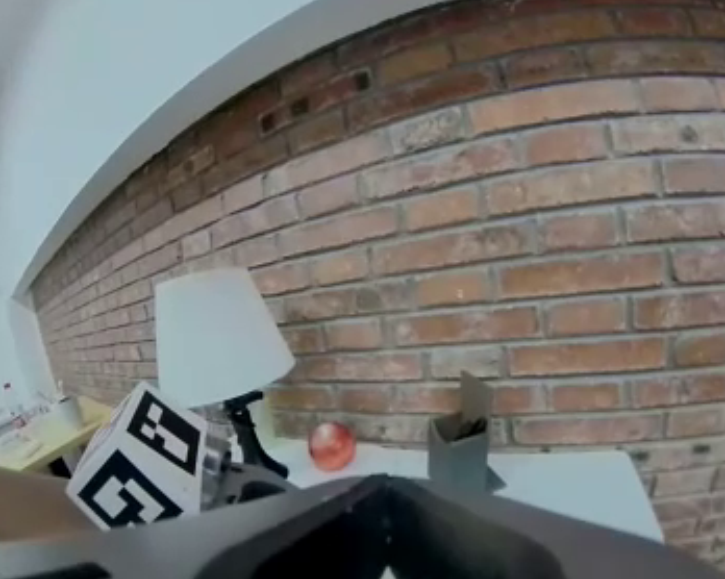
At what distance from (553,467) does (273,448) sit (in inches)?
20.27

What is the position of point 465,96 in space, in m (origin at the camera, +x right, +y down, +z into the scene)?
(0.135, -0.272, 0.394)

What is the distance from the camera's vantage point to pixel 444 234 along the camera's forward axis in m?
0.433

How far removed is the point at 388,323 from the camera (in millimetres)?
490

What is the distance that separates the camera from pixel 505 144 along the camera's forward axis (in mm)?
381

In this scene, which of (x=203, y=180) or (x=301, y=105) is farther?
(x=203, y=180)

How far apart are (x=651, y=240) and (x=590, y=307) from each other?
120 mm

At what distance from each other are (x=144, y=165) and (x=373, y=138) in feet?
2.149

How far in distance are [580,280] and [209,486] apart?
456 millimetres

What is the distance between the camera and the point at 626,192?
0.315 meters

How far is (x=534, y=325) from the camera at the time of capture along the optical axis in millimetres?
389

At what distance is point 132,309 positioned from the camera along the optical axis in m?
0.860

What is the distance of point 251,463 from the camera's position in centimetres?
48.1

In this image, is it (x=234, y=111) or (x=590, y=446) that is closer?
(x=590, y=446)

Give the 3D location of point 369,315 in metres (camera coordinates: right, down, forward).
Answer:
(0.011, 0.042, 0.505)

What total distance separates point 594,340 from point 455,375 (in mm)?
209

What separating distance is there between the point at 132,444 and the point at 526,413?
46.4 centimetres

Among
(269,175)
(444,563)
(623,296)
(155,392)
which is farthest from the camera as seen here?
(269,175)

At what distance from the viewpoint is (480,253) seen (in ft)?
1.356

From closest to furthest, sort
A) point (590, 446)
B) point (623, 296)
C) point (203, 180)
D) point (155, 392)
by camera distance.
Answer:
point (155, 392) < point (623, 296) < point (590, 446) < point (203, 180)

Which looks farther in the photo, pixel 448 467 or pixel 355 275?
pixel 355 275

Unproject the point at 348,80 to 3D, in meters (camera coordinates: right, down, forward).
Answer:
(-0.029, -0.335, 0.467)

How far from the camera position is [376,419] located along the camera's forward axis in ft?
1.717
